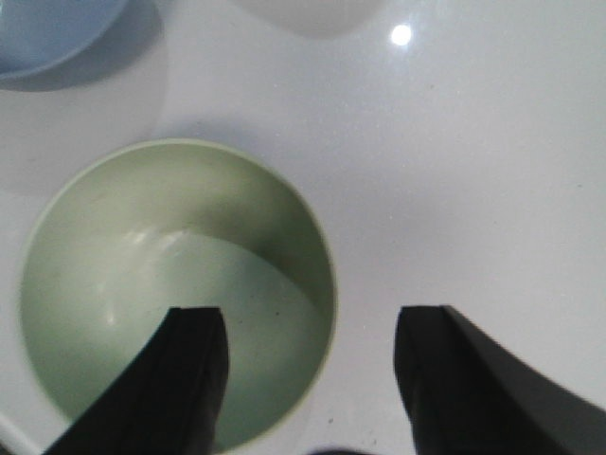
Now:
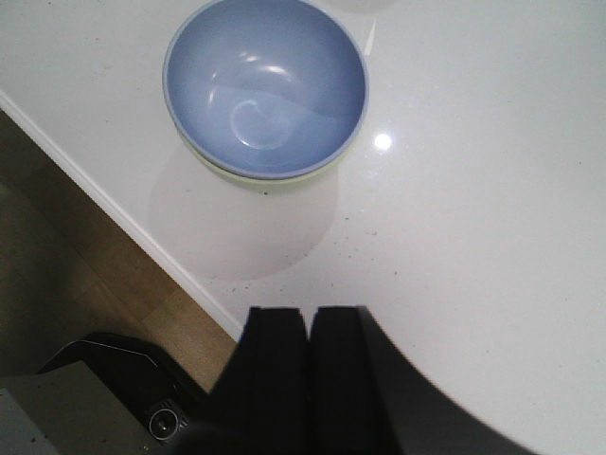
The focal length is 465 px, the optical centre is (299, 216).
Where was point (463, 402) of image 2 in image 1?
out of view
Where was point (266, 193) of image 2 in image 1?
hidden
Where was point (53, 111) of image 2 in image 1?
out of view
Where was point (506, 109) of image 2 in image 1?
[581, 193]
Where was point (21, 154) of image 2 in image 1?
out of view
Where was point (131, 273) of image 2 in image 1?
hidden
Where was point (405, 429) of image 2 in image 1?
on the gripper
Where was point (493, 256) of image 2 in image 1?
out of view
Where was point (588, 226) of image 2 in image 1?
out of view
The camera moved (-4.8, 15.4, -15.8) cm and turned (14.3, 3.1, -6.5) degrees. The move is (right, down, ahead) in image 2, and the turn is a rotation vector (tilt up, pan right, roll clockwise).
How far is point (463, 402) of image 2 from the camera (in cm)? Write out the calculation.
In image 1: out of view, so can't triangulate
Depth by eye ≈ 30.9 cm
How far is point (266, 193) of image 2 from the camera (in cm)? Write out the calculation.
In image 1: hidden, so can't triangulate
Depth by eye ≈ 35.9 cm
